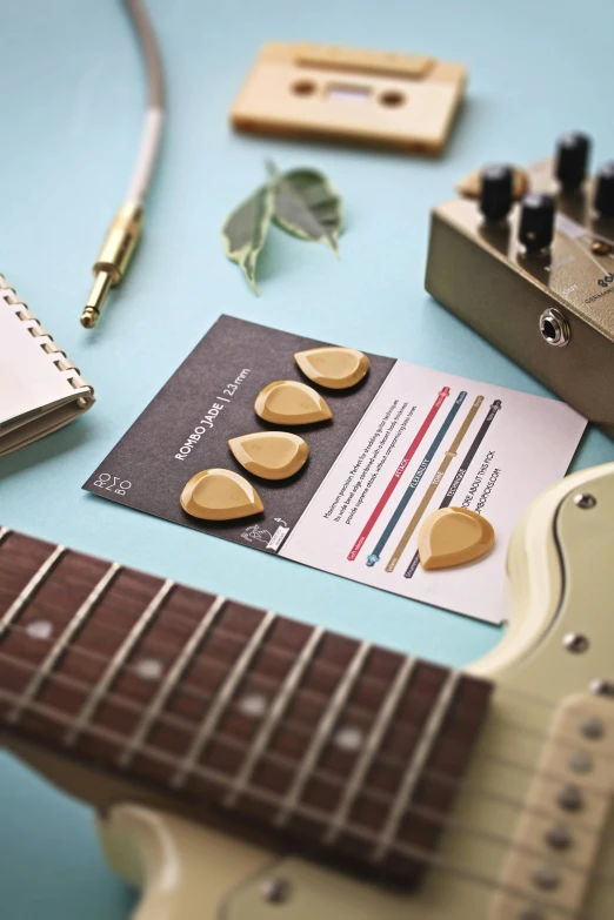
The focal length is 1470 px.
1. Which object has the greater depth, the fret wire @ 371,750 or the product card @ 352,461?
product card
2. Which object has the greater depth, the point at 576,603 or the gold guitar jack plug @ 113,259?
gold guitar jack plug @ 113,259
3. Which object has the greater depth, the point at 551,686 or the variegated leaf sprig @ 287,210?
variegated leaf sprig @ 287,210
4. Which object has the greater depth, the point at 580,243 or the cassette tape @ 351,96?
cassette tape @ 351,96
5. The point at 222,266 is how far from the camera (meters)? Number only.
0.572
6. The product card @ 352,461 to the cassette tape @ 351,96, how far (meters)? Number only.
0.205
